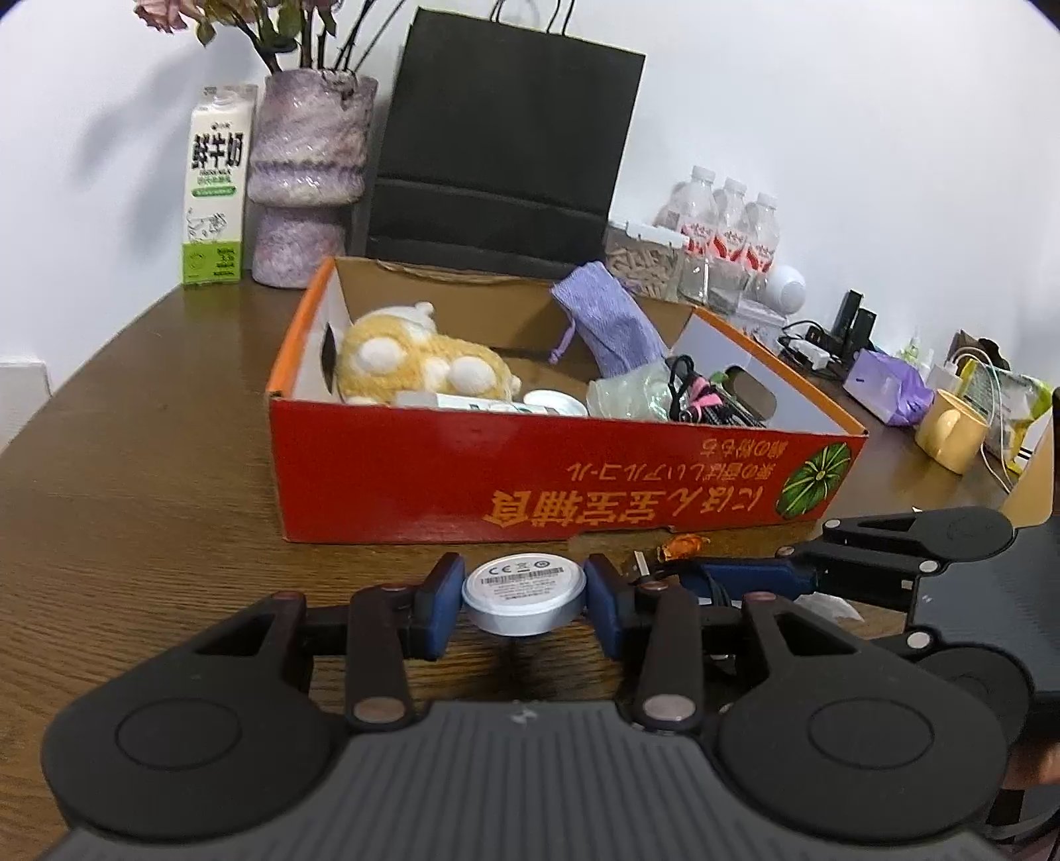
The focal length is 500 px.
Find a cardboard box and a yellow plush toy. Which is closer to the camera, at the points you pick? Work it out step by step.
Cardboard box: at (358, 473), depth ≈ 18.0 cm
Yellow plush toy: at (391, 351), depth ≈ 25.4 cm
Comparison: 18.0 < 25.4
Answer: cardboard box
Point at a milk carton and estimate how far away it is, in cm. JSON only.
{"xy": [222, 118], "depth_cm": 36.6}
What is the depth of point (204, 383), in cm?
28.8
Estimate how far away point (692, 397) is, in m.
0.283
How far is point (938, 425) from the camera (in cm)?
45.4
